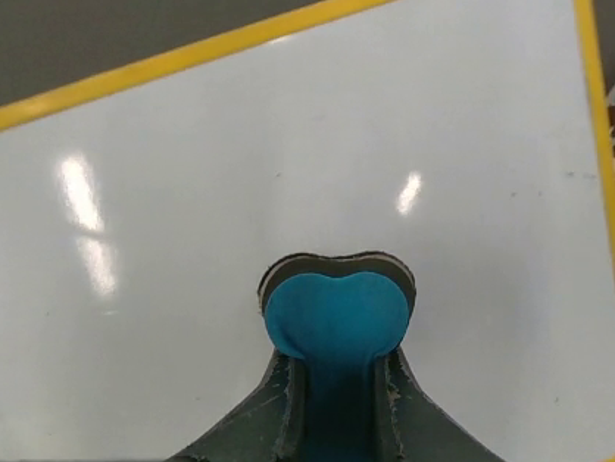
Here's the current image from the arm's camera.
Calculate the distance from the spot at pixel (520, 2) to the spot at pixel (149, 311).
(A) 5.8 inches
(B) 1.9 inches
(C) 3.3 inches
A
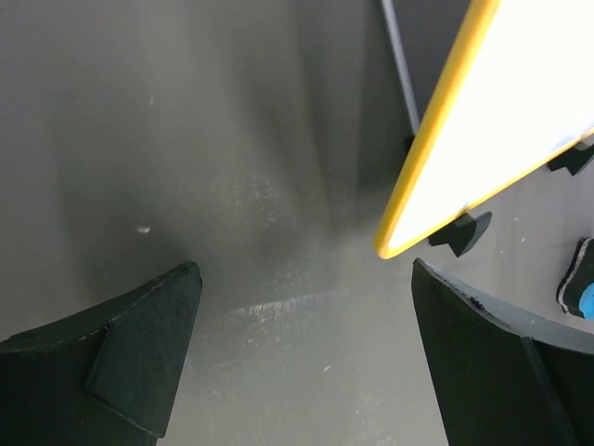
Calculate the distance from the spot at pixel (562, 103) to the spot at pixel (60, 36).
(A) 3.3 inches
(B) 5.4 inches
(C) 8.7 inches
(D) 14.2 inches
C
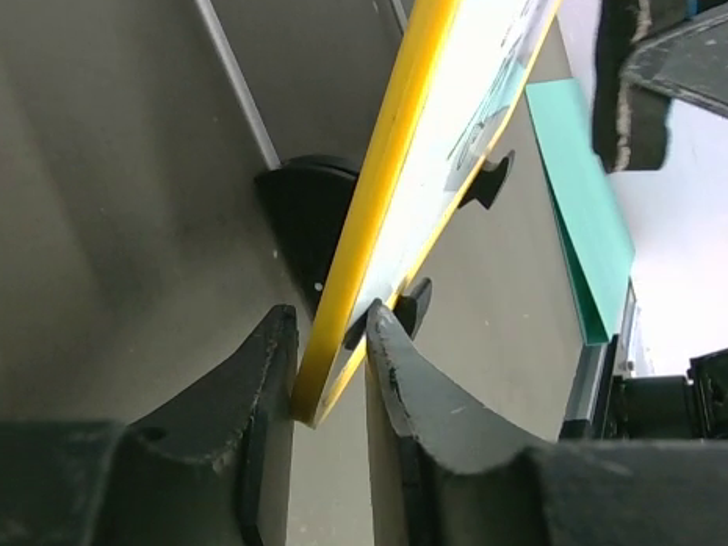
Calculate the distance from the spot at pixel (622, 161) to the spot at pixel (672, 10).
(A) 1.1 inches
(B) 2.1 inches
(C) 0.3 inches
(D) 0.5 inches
B
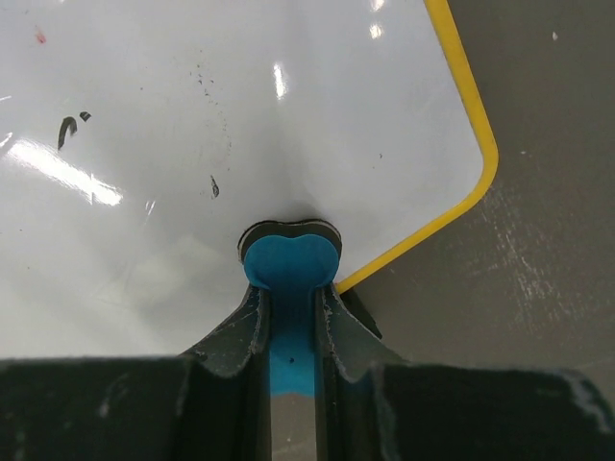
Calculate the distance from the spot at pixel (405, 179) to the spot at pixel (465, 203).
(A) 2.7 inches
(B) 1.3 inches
B
